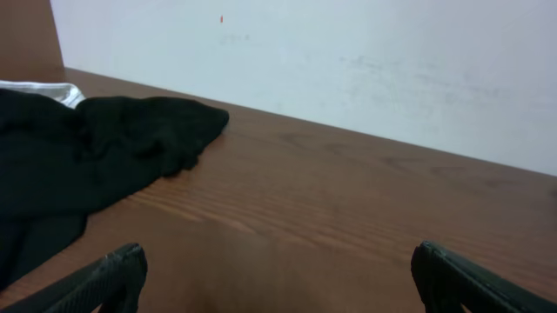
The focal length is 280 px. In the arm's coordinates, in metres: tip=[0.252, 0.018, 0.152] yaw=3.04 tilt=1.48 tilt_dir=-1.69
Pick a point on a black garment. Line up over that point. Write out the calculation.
Black garment: at (88, 153)
Where the gripper would land: below the image
Gap right in the image: about -0.206 m
Gap up in the image: about 0.227 m
Image right, in the arm's axes = (cos(yaw), sin(yaw)) = (cos(3.04), sin(3.04)) = (-0.995, 0.101)
Image up, in the arm's axes = (-sin(yaw), cos(yaw)) = (-0.101, -0.995)
Move = gap right * image right + gap up * image up = -0.206 * (-0.995, 0.101) + 0.227 * (-0.101, -0.995) = (0.182, -0.247) m
Target = tip + move = (0.252, 0.018) + (0.182, -0.247) = (0.434, -0.229) m
Length of the move = sqrt(0.182^2 + (-0.247)^2) = 0.307 m
Lined up before the move (within 0.02 m)? 0.307 >= 0.02, so no
